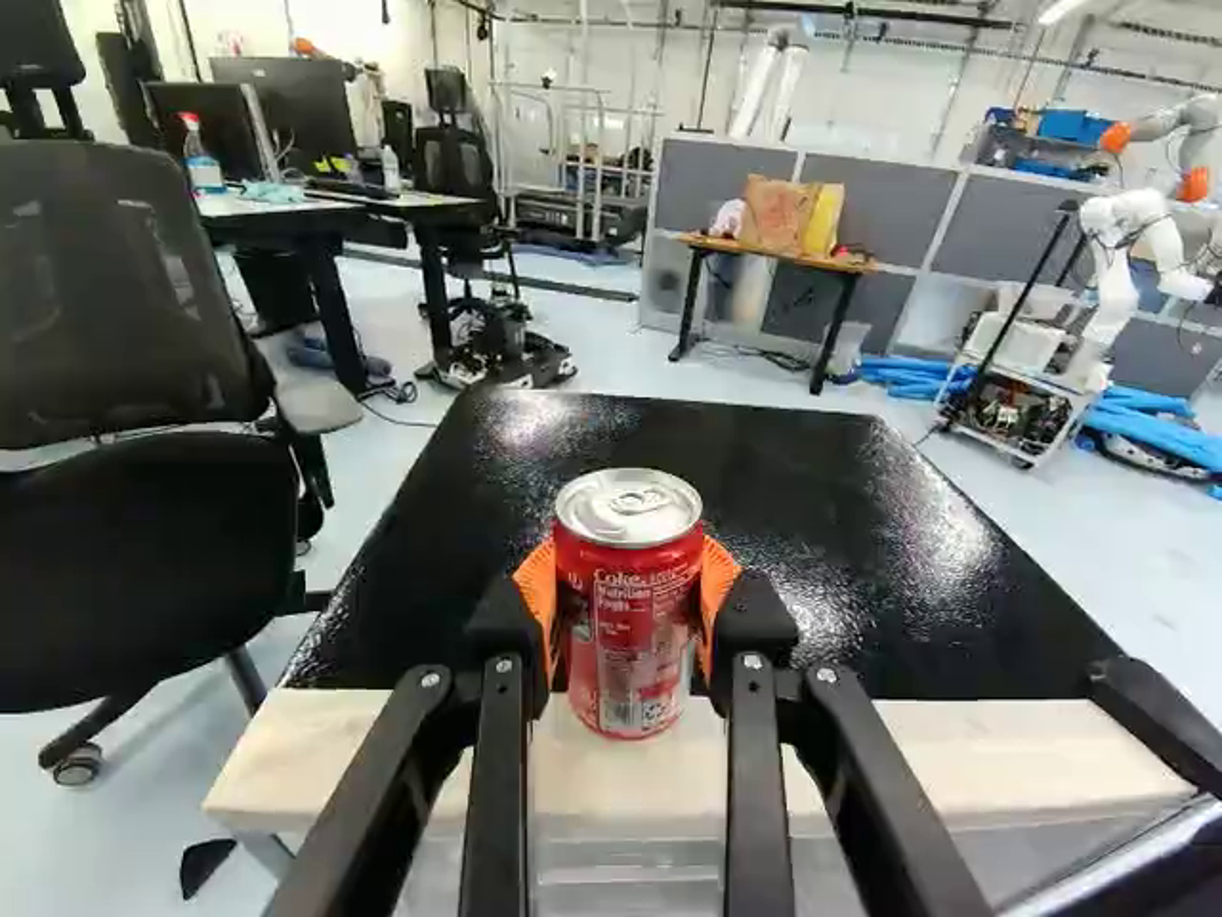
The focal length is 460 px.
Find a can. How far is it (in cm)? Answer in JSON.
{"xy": [627, 621], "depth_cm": 15.8}
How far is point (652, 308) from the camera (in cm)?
350.1
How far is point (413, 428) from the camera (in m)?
1.917
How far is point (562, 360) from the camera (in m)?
2.455
